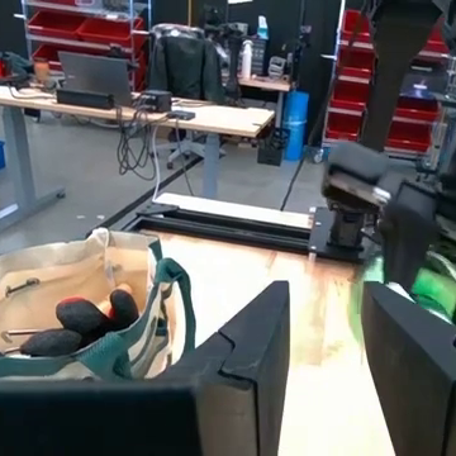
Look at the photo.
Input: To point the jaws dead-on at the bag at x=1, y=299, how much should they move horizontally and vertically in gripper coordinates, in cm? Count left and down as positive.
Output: [24.9, 11.1]
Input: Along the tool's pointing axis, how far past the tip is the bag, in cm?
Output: 19.7
